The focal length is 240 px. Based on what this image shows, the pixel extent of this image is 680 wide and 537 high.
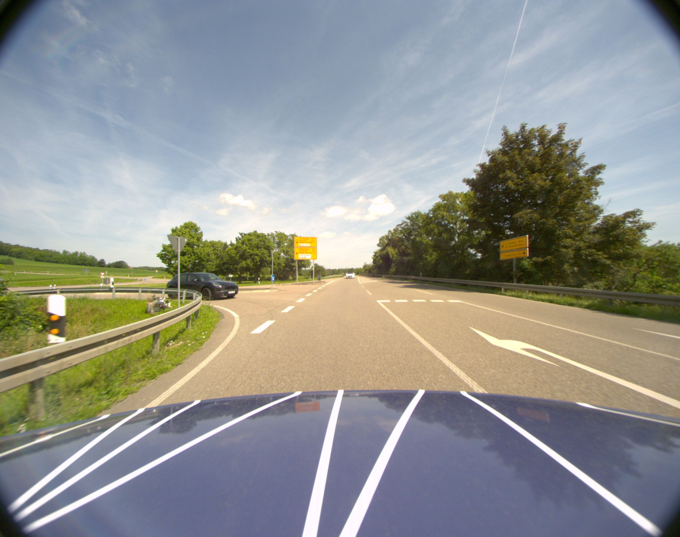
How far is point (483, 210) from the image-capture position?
17516mm

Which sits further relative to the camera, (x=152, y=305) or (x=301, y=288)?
(x=301, y=288)

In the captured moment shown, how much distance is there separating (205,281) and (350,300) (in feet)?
30.3

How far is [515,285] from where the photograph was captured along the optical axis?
14.0 metres

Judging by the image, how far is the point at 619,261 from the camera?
1323cm

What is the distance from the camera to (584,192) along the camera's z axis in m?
15.0

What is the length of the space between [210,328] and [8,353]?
3.74 m

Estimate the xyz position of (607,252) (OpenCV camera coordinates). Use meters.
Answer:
(16.56, -1.13, 14.88)

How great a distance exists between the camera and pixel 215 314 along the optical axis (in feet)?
31.8

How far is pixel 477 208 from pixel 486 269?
21.8ft

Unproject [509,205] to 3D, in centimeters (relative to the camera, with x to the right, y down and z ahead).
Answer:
(1157, -453, 1638)

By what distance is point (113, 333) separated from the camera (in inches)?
301

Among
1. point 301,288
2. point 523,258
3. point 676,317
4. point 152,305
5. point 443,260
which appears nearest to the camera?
point 676,317

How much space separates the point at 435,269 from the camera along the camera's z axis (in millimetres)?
30972

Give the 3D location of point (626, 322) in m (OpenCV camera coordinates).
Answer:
(8.96, 1.60, 7.50)

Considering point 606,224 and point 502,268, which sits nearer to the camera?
point 606,224

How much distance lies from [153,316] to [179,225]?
47.9 metres

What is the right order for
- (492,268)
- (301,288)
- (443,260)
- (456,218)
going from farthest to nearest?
(443,260)
(456,218)
(301,288)
(492,268)

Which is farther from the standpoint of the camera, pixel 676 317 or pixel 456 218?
pixel 456 218

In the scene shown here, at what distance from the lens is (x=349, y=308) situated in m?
10.3

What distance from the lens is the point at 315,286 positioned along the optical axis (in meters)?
24.7

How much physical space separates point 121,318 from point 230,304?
4.39 m

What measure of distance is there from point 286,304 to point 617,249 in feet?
65.3
